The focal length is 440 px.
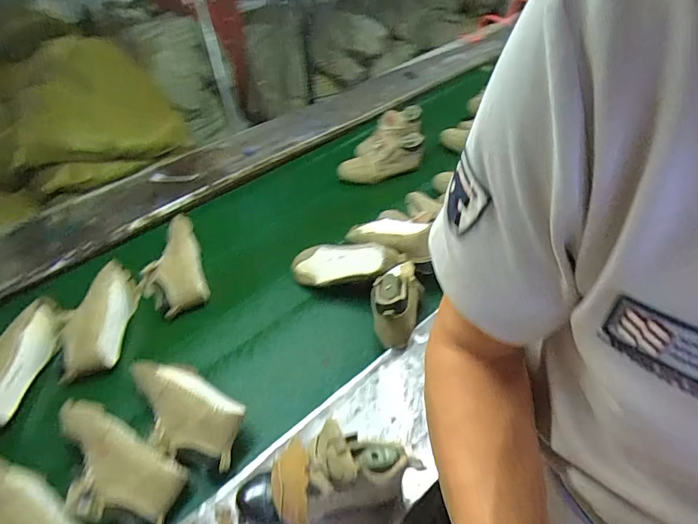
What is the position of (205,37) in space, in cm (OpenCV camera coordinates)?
(-75.3, -118.1, 228.1)

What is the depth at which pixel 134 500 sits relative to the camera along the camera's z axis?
700mm

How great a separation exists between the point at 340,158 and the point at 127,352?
94.2cm

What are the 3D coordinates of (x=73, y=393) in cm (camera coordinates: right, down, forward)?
(-56.8, 27.0, 89.3)

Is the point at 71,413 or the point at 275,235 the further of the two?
the point at 275,235

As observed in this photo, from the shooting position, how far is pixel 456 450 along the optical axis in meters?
0.319

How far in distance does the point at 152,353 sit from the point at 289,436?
1.334 feet

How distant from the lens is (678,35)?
0.147 m

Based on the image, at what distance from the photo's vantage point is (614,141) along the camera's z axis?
0.169 meters

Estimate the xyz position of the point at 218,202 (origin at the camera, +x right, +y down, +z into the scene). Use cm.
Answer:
(-39.1, -17.7, 130.4)

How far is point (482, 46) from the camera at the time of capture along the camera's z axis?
1.960 metres

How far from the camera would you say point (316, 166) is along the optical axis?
4.888ft

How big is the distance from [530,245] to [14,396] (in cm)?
101.4

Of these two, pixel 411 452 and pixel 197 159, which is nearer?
pixel 411 452

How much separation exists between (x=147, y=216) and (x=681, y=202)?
49.58 inches

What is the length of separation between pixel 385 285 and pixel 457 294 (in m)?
0.593

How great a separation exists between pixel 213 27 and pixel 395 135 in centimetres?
155.1

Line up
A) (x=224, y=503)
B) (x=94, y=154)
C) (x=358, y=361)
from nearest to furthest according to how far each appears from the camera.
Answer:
(x=224, y=503)
(x=358, y=361)
(x=94, y=154)

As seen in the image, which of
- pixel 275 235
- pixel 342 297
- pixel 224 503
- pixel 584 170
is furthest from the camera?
pixel 275 235

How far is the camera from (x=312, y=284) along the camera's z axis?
1.051 m

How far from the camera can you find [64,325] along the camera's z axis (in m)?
0.954

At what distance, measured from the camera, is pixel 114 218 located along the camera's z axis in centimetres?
128.0

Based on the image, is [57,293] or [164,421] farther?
[57,293]
